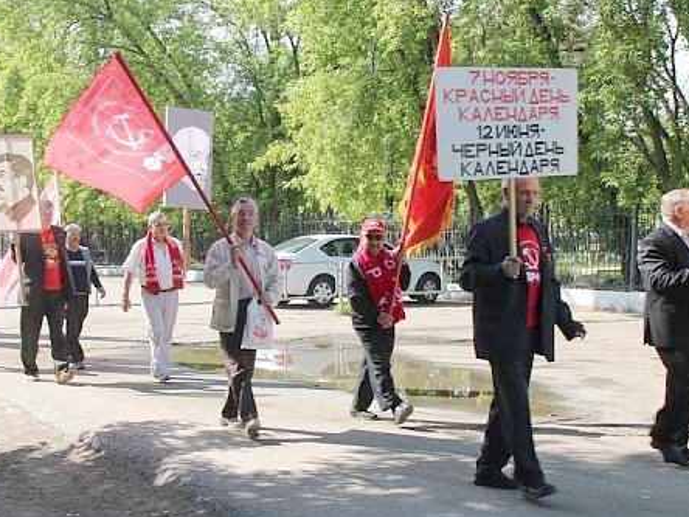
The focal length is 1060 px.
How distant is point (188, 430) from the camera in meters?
8.33

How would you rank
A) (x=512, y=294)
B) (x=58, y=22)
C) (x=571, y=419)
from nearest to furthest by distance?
(x=512, y=294), (x=571, y=419), (x=58, y=22)

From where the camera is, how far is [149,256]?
442 inches

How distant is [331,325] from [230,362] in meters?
9.85

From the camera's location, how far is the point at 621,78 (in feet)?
66.2

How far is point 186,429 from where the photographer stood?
8.40 meters

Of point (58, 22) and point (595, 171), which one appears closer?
point (595, 171)

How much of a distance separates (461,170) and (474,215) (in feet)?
62.2

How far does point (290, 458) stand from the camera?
734cm

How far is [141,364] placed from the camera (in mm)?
13050

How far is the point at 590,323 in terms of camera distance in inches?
711

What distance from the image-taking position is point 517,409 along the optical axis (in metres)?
6.04

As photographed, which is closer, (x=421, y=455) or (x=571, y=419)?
(x=421, y=455)

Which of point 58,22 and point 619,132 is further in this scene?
point 58,22

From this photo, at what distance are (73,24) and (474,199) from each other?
54.5 ft

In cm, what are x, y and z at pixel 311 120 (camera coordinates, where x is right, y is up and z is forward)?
(-81, 336, 2597)

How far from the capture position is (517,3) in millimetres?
21341

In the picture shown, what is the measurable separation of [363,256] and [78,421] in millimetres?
2755

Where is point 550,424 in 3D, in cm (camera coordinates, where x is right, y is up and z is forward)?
(173, -140, 897)

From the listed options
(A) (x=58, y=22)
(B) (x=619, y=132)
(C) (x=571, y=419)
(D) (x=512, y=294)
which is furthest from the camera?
(A) (x=58, y=22)

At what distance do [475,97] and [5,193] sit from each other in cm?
605

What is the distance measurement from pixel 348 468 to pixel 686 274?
2.56 m

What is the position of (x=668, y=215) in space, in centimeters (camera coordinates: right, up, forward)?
(221, 30, 733)
